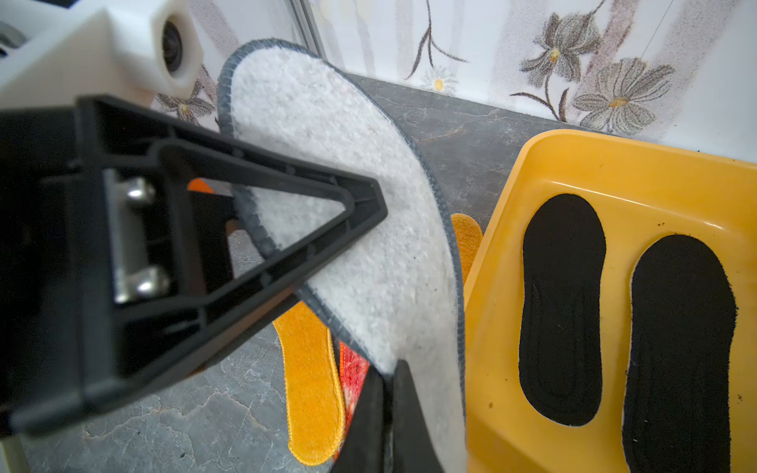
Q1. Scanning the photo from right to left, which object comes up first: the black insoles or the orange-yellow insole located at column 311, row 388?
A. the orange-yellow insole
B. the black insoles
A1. B

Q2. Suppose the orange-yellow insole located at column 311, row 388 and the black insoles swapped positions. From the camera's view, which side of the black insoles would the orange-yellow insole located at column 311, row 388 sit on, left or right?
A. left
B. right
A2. B

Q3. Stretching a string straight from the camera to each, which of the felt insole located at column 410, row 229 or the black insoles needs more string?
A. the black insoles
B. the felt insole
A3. A

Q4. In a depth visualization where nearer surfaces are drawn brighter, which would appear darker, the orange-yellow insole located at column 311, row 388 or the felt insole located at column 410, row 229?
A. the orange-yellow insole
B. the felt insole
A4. A

